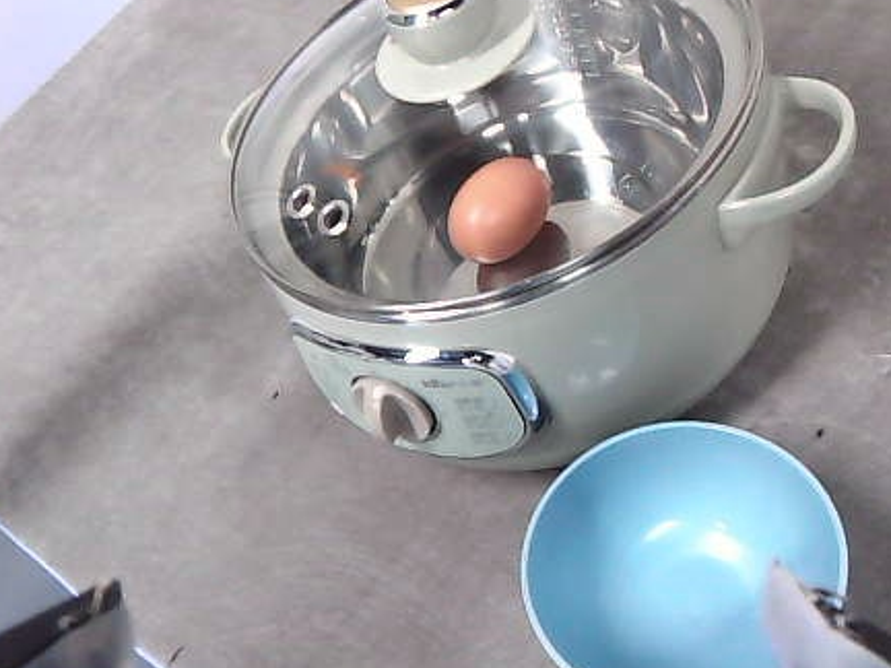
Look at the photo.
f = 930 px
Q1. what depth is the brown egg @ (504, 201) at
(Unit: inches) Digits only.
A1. 17

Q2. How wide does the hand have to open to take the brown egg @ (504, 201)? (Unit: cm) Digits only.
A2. 6

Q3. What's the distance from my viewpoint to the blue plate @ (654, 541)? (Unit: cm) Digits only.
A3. 40

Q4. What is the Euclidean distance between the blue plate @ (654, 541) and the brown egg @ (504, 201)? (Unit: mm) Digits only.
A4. 173

